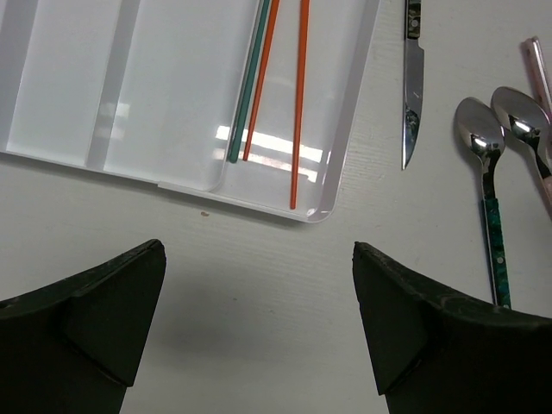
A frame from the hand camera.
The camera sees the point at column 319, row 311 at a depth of 305 millimetres.
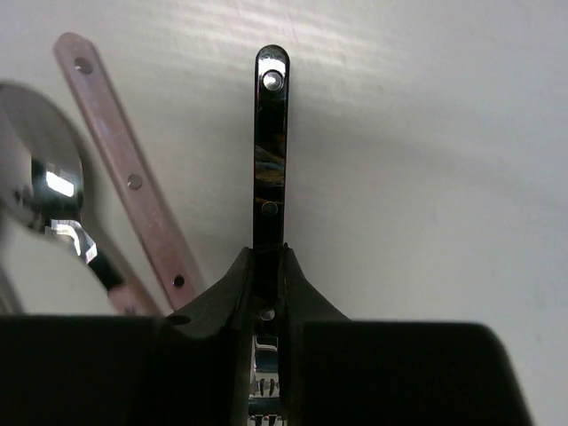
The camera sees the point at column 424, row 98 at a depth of 144 millimetres.
